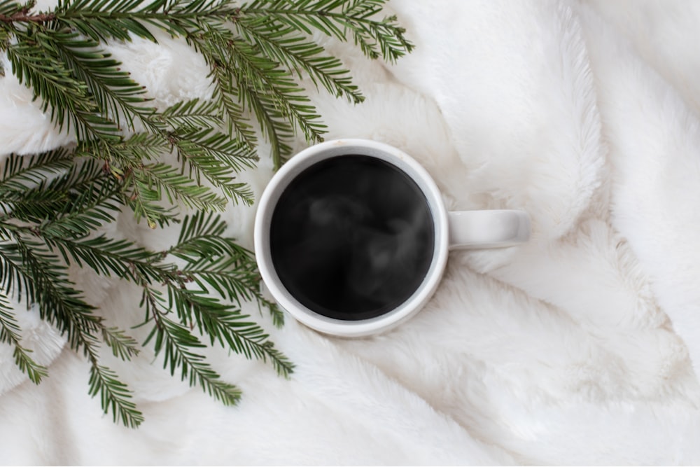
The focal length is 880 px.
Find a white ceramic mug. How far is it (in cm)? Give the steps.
Location: (441, 240)
Opposite edges: (254, 240), (529, 227)
Size in the image = sqrt((529 - 254)**2 + (240 - 227)**2) = 275 px
Real size ~ 12.0 cm
Depth = focal length * real size / size in the image = 880 * 12.0 / 275 = 38.4 cm
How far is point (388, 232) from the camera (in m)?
0.412
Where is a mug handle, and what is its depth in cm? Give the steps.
Location: (488, 228)
Opposite edges: (449, 230), (529, 226)
Size in the image = sqrt((529 - 449)**2 + (230 - 226)**2) = 80 px
Real size ~ 3.4 cm
Depth = focal length * real size / size in the image = 880 * 3.4 / 80 = 37.4 cm
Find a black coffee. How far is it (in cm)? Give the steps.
Location: (351, 237)
Opposite edges: (290, 291), (414, 182)
Size in the image = sqrt((414 - 290)**2 + (291 - 182)**2) = 165 px
Real size ~ 7.7 cm
Depth = focal length * real size / size in the image = 880 * 7.7 / 165 = 41.1 cm
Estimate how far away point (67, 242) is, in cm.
37.9
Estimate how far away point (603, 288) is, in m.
0.427
